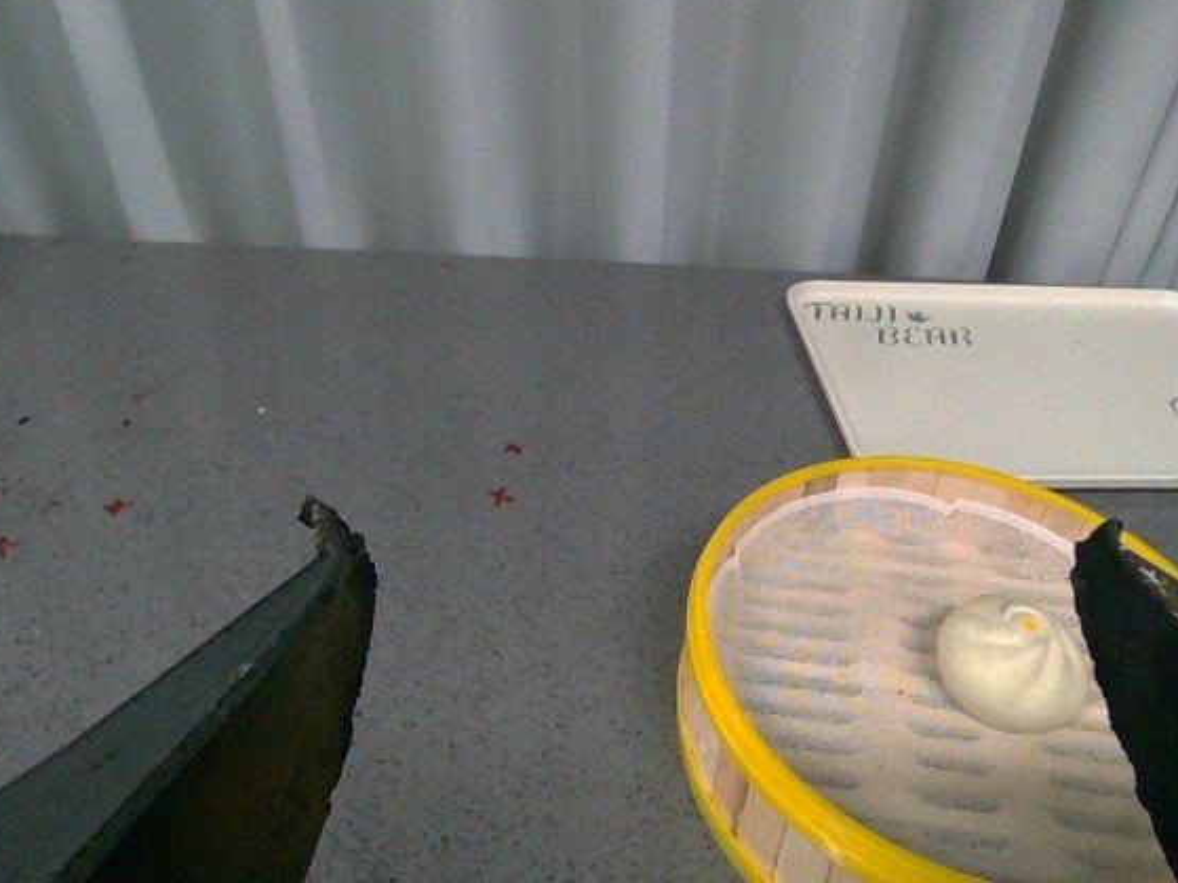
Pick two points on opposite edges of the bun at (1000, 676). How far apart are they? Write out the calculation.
Real size: about 5.2 cm
Edges: (966, 711), (1056, 622)
Size in pixels = sqrt((1056 - 966)^2 + (711 - 622)^2) = 127 px
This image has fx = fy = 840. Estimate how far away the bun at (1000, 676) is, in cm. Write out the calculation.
Distance from the camera = focal length * real size / size in pixels = 840 * 5.2 / 127 = 34.4 cm
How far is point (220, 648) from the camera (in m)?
0.076
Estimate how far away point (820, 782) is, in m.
0.320
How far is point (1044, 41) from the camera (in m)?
0.656
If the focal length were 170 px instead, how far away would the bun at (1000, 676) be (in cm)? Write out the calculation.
Distance from the camera = focal length * real size / size in pixels = 170 * 5.2 / 127 = 7.0 cm
